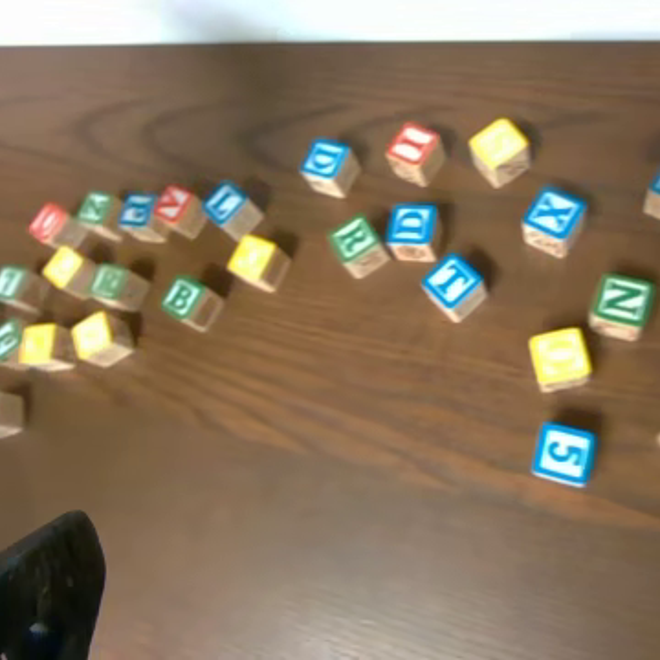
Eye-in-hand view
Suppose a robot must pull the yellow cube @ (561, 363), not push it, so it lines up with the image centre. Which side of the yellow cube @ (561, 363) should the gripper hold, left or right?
left
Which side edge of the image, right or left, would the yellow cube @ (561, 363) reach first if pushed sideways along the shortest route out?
right
